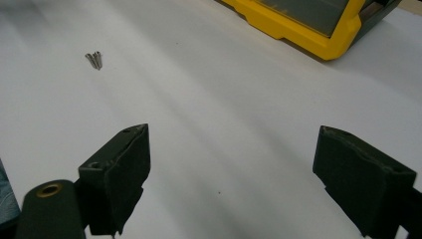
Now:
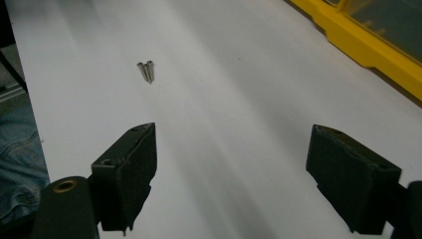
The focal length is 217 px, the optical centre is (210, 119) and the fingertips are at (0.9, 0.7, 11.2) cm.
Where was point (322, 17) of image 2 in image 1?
[241, 5]
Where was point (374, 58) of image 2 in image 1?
[282, 30]
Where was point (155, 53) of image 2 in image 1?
[101, 45]
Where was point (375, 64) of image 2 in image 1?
[284, 35]
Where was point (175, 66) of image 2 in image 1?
[121, 54]
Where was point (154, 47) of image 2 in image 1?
[101, 41]
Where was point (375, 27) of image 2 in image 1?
[280, 8]
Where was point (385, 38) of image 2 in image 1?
[288, 15]
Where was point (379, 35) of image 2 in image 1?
[284, 13]
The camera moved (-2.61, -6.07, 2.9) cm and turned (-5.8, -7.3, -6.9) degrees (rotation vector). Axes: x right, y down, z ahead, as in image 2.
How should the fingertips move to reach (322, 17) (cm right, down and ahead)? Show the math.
Same point in image 1: (241, 5)
Lens distortion: small
With the camera's turn undone = (241, 5) rotated by (5.8, 7.3, 6.9) degrees = (289, -22)
Parallax in y = -22 - 17 = -39 px
Pixels from centre = -22 - 119 = -141 px
Depth = (focal length * move down - pixels from centre * move ahead) / parallax = (217 * (-6.07) - (-141) * 2.9) / (-39) = (-1317.19 - (-408.9)) / (-39) = -908.29 / (-39) = 23.3 cm
Right of the camera: about 12.1 cm
Down from the camera: about -11.1 cm
From the fingertips = (right, down, depth) - fingertips = (12.1, -11.1, 23.3) - (0.9, 0.7, 11.2) = (11.2, -11.8, 12.1) cm
Between the fingers? no
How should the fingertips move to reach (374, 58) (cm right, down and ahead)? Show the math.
Same point in image 1: (282, 30)
Lens distortion: small
With the camera's turn undone = (282, 30) rotated by (5.8, 7.3, 6.9) degrees = (332, 9)
Parallax in y = 9 - 58 = -49 px
Pixels from centre = 9 - 119 = -110 px
Depth = (focal length * move down - pixels from centre * move ahead) / parallax = (217 * (-6.07) - (-110) * 2.9) / (-49) = (-1317.19 - (-319)) / (-49) = -998.19 / (-49) = 20.4 cm
Right of the camera: about 15.6 cm
Down from the camera: about -5.8 cm
From the fingertips = (right, down, depth) - fingertips = (15.6, -5.8, 20.4) - (0.9, 0.7, 11.2) = (14.7, -6.5, 9.2) cm
Between the fingers? no
